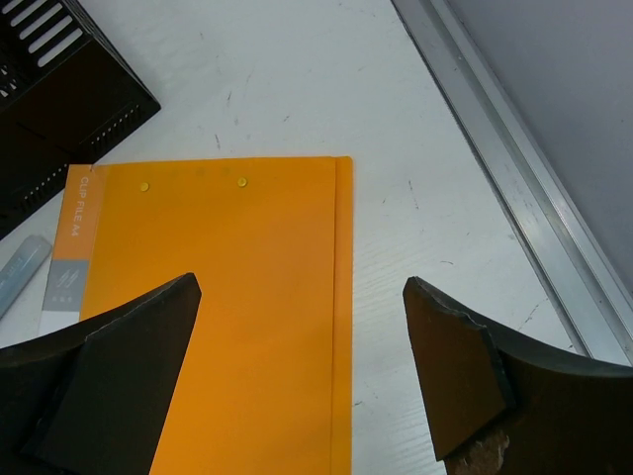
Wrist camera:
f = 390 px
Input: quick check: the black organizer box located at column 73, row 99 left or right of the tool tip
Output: Left
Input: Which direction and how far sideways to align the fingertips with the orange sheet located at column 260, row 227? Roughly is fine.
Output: Left 4 centimetres
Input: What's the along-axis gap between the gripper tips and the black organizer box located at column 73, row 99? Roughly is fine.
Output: About 19 centimetres
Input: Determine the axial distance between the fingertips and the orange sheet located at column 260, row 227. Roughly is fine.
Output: About 12 centimetres
